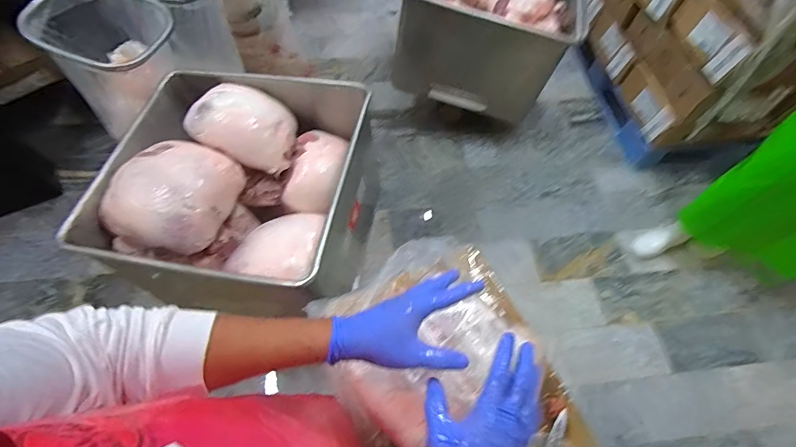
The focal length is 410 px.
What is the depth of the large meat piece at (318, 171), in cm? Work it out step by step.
Opposite edges: (324, 131), (300, 212)
True size ≈ 27.2 cm
Size in the image = √((324 - 300)² + (212 - 131)²) = 84 px
Depth = focal length · true size / size in the image = 410 · 27.2 / 84 = 132.8 cm
